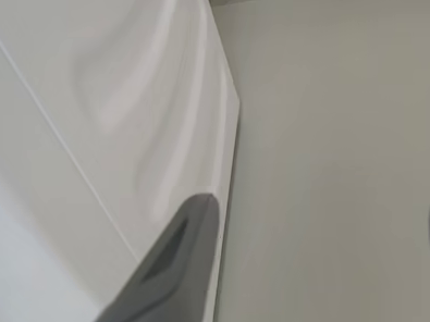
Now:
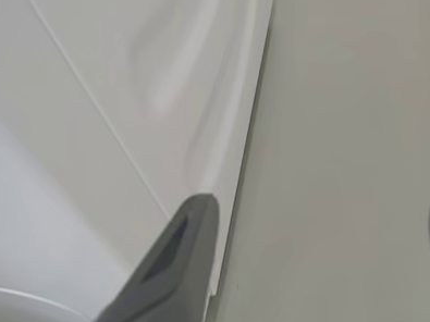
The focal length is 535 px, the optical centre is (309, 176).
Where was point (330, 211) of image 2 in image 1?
[302, 288]
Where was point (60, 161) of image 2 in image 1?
[89, 268]
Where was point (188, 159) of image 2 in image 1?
hidden
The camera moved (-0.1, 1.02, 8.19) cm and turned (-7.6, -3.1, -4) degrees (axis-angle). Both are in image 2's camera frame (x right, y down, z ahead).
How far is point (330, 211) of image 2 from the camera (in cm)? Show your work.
Same point in image 1: (302, 288)
Lens distortion: small
Corrected for the turn = (302, 288) rotated by (7.6, 3.1, 4) degrees = (326, 216)
Shift in y = 216 - 211 = 5 px, too small to triangulate
Depth by eye ≈ 47.6 cm
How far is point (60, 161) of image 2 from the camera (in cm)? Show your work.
Same point in image 1: (89, 268)
Lens distortion: small
Corrected for the turn = (89, 268) rotated by (7.6, 3.1, 4) degrees = (121, 181)
Shift in x = 121 - 60 = 61 px
Pixels from centre = 121 - 309 = -188 px
Depth = (focal length * move right - pixels from centre * move ahead) / shift = (535 * (-0.1) - (-188) * 8.19) / 61 = (-53.5 - (-1539.72)) / 61 = 1486.22 / 61 = 24.4 cm
